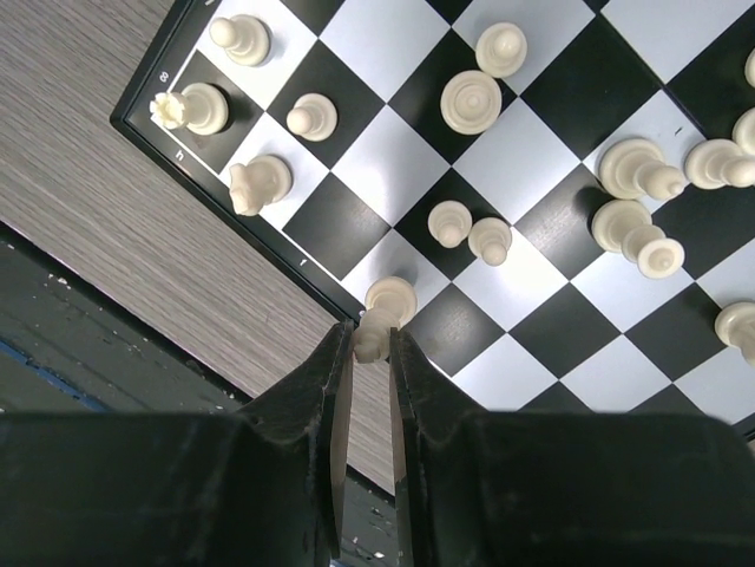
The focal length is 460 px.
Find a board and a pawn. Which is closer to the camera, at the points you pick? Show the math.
Board: at (562, 330), depth ≈ 18.3 cm
Pawn: at (716, 164), depth ≈ 14.3 cm
Depths: 14.3 < 18.3
Closer: pawn
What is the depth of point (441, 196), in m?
0.17
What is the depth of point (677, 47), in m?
0.14
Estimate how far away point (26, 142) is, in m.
0.20
